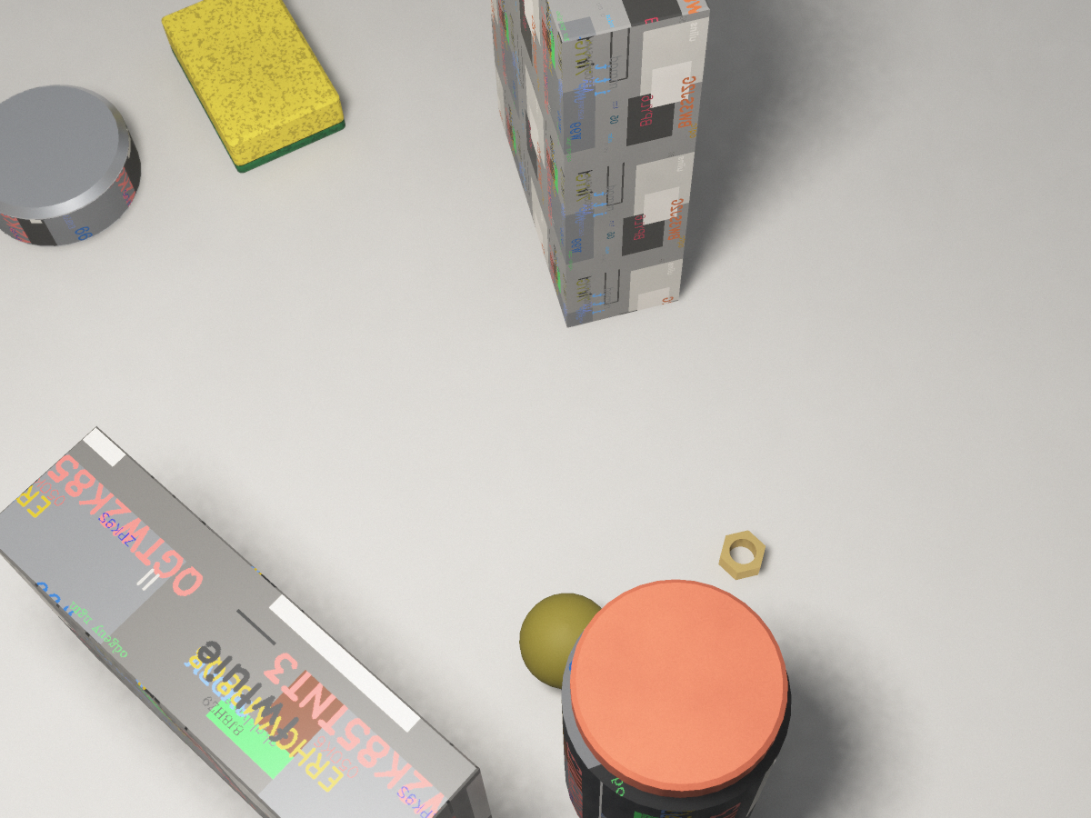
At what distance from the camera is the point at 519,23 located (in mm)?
694

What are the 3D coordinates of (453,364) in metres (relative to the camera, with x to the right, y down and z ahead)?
(-0.047, -0.022, 0.788)

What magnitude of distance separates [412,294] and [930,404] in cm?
26.8

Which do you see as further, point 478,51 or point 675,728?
point 478,51

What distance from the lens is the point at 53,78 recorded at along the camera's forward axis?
0.87m

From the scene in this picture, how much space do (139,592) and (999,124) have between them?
1.737ft

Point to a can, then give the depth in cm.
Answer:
(64, 165), 80.5 cm

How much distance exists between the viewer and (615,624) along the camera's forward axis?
58.2 cm

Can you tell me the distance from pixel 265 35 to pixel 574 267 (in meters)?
0.24

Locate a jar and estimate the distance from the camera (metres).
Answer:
(673, 705), 0.568 metres

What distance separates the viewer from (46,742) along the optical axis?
707mm

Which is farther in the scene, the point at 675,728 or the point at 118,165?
the point at 118,165

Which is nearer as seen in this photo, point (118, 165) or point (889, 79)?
point (118, 165)

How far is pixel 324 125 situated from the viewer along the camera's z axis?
2.763 feet

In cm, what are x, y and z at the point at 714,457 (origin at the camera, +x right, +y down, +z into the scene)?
(8.2, 2.4, 76.2)

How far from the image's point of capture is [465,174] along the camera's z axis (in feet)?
2.75

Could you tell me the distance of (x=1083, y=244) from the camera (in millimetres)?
811

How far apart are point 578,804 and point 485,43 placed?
43.5 cm

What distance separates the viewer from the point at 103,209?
810mm
